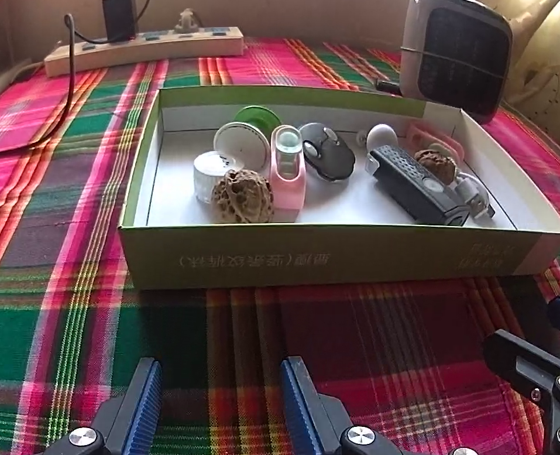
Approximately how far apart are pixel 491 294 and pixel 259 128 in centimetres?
15.9

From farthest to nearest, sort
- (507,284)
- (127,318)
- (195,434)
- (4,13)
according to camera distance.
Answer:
(4,13) → (507,284) → (127,318) → (195,434)

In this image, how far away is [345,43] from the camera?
0.558 meters

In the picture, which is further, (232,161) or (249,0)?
(249,0)

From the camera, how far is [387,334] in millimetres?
143

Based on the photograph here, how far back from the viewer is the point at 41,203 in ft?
0.589

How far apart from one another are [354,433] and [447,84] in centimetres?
33.7

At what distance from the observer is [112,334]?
126mm

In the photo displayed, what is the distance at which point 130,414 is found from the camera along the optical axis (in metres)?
0.076

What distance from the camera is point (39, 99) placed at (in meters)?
0.299

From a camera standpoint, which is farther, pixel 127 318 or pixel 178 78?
pixel 178 78

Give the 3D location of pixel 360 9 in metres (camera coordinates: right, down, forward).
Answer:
(0.149, -0.369, 0.521)

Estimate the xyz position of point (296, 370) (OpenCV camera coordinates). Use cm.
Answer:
(0.6, 4.3, 10.3)

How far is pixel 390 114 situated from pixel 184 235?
20.4 cm

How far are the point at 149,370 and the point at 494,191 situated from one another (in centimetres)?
25.1

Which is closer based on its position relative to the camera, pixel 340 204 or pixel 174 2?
pixel 340 204

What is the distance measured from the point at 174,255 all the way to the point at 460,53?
12.78 inches

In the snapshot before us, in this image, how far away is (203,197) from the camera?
180 mm

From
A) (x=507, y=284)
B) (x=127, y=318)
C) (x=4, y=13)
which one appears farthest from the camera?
(x=4, y=13)

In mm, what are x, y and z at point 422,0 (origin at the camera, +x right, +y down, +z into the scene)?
(142, -215, 274)

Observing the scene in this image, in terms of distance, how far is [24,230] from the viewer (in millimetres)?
162

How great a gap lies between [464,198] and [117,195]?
0.213 metres

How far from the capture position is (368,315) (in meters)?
0.148
